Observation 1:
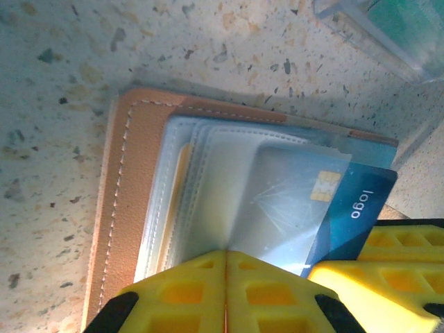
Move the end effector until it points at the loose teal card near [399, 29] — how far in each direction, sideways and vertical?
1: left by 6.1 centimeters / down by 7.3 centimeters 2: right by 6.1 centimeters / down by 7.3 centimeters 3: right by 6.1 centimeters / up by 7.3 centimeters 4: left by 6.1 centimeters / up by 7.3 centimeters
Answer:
3: right by 6.1 centimeters / up by 7.3 centimeters
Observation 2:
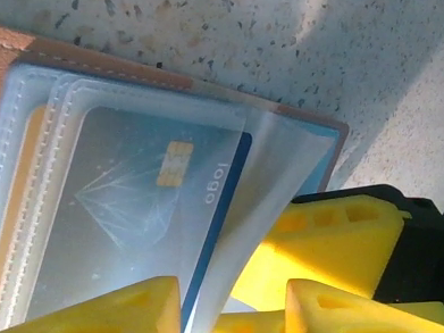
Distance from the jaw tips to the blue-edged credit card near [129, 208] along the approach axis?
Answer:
1.1 centimeters
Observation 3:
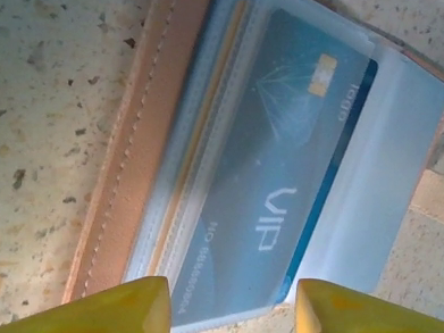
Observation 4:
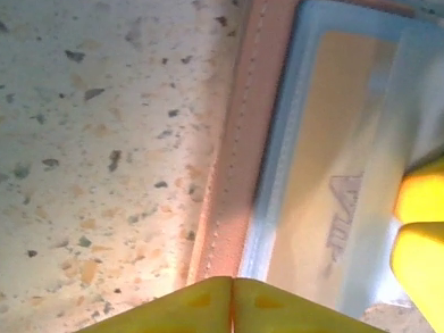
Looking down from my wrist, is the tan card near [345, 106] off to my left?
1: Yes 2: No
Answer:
2: No
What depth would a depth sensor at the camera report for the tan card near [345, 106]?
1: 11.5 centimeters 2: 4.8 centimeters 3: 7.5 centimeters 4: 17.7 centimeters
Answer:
1: 11.5 centimeters
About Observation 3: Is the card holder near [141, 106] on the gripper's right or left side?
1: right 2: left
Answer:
2: left
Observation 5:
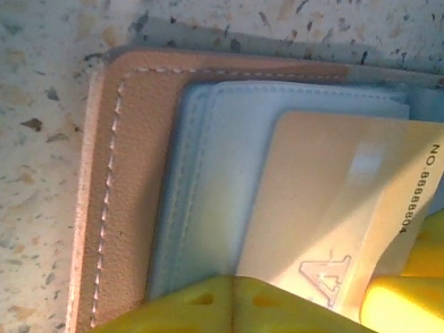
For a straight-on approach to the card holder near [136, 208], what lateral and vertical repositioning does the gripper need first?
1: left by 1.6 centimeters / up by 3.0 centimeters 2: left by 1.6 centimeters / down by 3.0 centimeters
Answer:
1: left by 1.6 centimeters / up by 3.0 centimeters
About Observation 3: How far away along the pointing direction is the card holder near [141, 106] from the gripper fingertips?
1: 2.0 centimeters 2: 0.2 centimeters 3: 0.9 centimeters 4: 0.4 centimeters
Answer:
1: 2.0 centimeters
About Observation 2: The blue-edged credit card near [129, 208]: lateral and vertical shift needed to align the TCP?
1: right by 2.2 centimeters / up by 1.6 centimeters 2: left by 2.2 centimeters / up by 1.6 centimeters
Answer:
2: left by 2.2 centimeters / up by 1.6 centimeters
